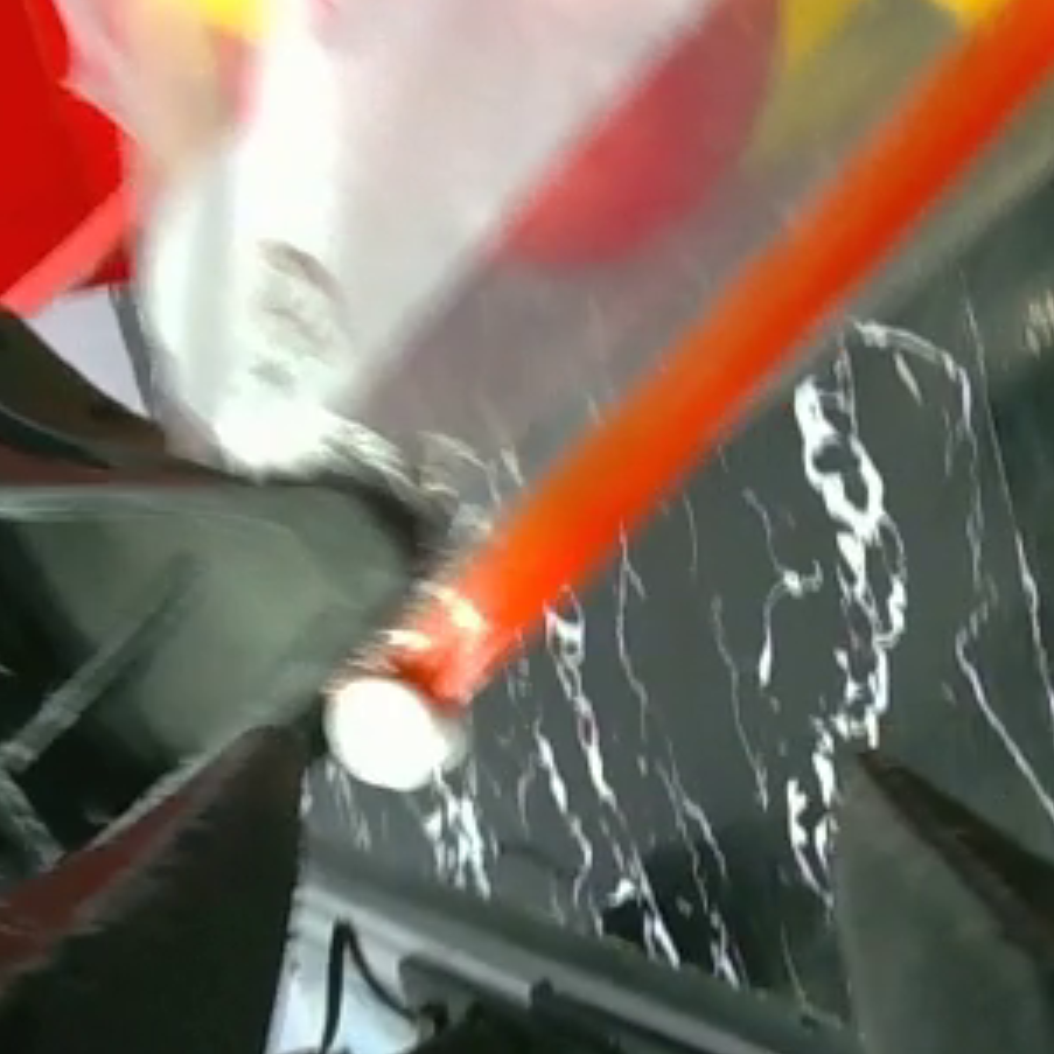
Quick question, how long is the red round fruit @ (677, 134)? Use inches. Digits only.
1.6

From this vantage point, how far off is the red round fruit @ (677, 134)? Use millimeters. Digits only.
175

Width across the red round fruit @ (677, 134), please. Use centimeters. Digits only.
1.6

